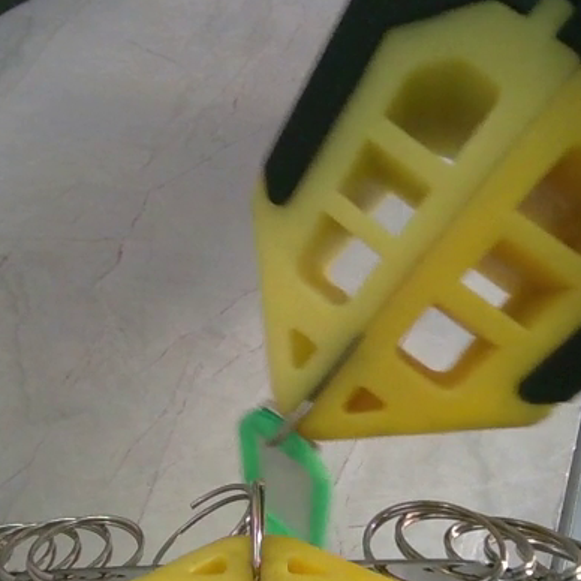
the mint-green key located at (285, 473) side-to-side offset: right by 5 millimetres
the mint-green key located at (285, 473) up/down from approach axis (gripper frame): up by 6 millimetres
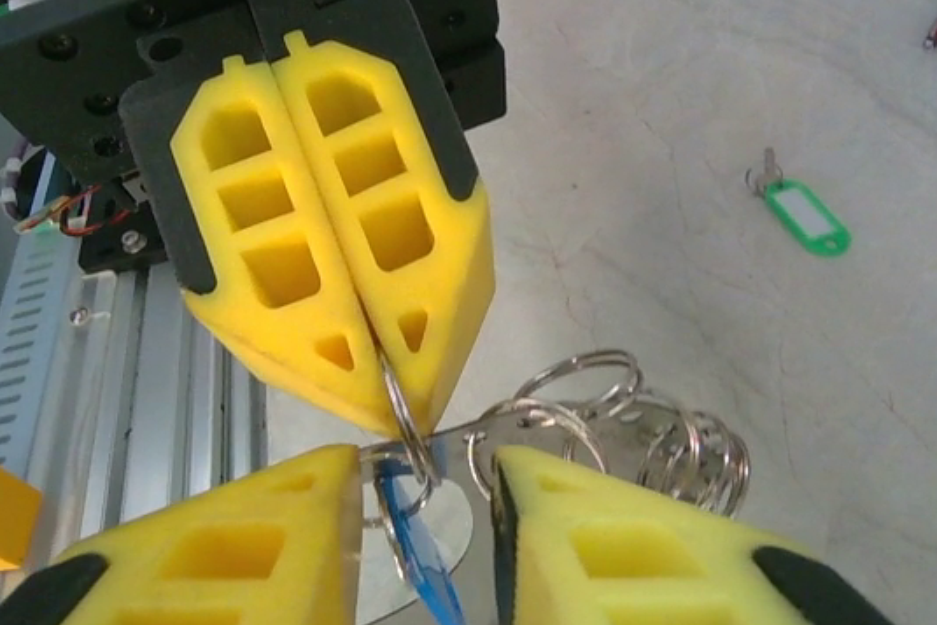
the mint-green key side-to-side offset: right by 185 millimetres
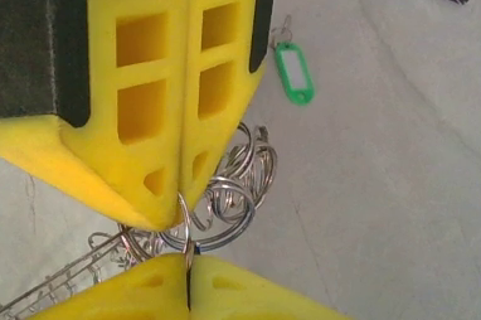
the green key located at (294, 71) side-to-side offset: right by 78 millimetres
